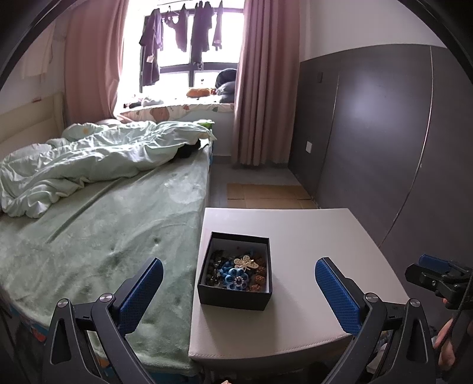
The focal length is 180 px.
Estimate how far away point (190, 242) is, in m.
0.375
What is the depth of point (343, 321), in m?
0.063
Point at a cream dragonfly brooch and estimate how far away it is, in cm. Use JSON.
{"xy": [246, 263], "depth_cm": 28.9}
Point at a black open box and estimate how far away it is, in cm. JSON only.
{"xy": [206, 290], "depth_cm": 22.9}
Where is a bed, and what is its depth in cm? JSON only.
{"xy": [103, 230], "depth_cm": 35.8}
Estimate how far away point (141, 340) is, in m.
0.184
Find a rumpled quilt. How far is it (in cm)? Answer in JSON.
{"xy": [88, 156], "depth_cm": 54.6}
